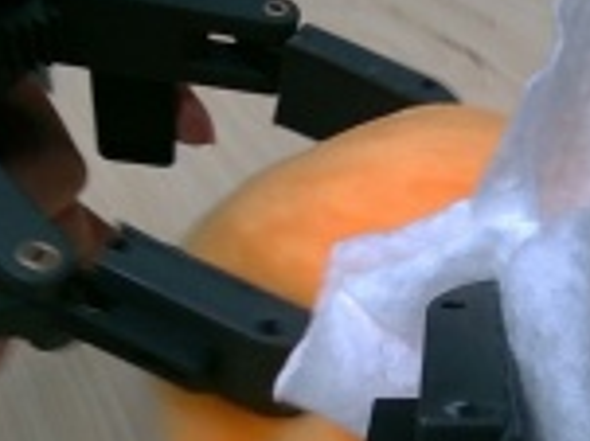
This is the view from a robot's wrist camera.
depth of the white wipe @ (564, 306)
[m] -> 0.087
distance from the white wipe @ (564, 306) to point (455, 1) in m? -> 0.375
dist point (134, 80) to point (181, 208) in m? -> 0.173
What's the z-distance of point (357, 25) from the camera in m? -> 0.446
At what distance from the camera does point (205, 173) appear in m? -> 0.380
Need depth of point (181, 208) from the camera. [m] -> 0.364
